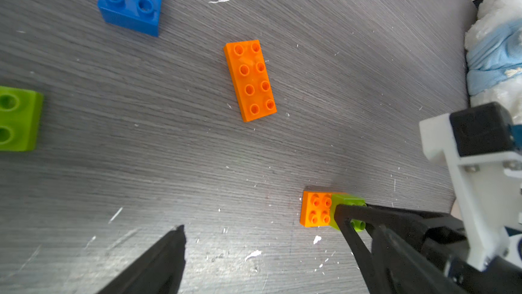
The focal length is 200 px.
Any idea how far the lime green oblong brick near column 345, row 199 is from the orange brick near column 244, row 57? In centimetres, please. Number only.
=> 15.7
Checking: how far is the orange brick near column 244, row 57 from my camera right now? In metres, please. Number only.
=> 0.175
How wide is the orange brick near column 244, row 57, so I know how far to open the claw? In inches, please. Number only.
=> 1.3
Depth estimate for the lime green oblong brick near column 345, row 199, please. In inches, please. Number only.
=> 7.9
